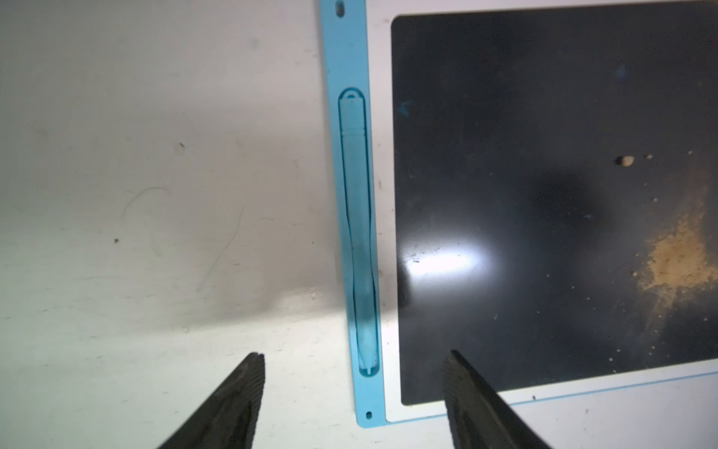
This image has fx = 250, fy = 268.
I need to know if the surface at (368, 117) is closer than 2 inches to the camera. Answer: No
How far back from the lens is the surface at (95, 159)? Round it. Answer: Roughly 4 inches
Depth of the surface at (452, 122) from the viewer? Round it. Answer: Roughly 4 inches
How far are the surface at (95, 159) and the surface at (368, 117) from each other? Round it. Answer: Roughly 4 inches
